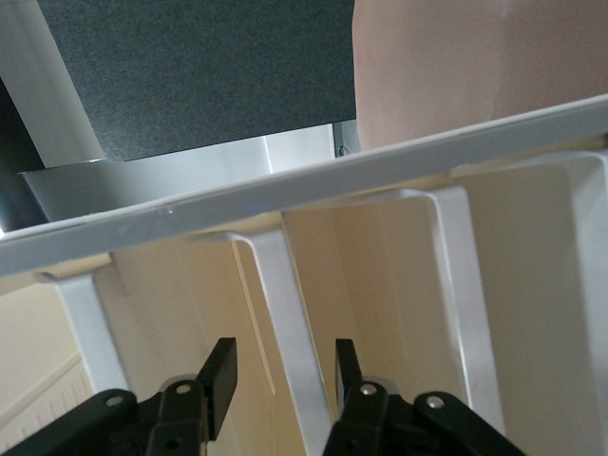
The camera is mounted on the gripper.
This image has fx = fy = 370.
How far is pixel (330, 166) from me, looking through this camera? I need it in m.
=> About 0.118 m.
Given pixel (493, 429) and the white drawer handle at (290, 328), return the one farther from the camera.
=> The white drawer handle at (290, 328).
Report the depth value at pixel (189, 293). I need it in m.
=> About 0.210 m.
Which sits further from the lens, pixel (17, 369) or pixel (91, 240)?
=> Pixel (17, 369).
How far away does pixel (581, 367) sit from the point where this was shot? I need it in m.
=> About 0.180 m.
What's the depth of pixel (13, 298) in this frame? I need it in m.
=> About 0.164 m.
